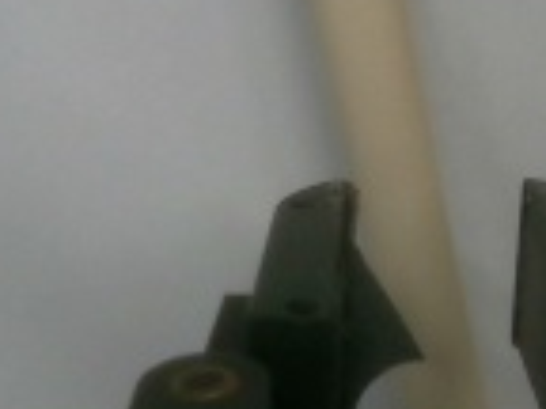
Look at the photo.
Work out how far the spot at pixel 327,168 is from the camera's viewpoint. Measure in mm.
~146 millimetres
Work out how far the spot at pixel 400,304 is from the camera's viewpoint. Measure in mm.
~112 millimetres
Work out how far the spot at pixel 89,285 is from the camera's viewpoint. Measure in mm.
~150 millimetres
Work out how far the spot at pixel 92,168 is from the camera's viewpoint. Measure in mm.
~151 millimetres
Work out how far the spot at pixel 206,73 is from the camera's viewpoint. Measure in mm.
~150 millimetres
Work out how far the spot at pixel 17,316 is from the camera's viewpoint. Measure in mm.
~150 millimetres
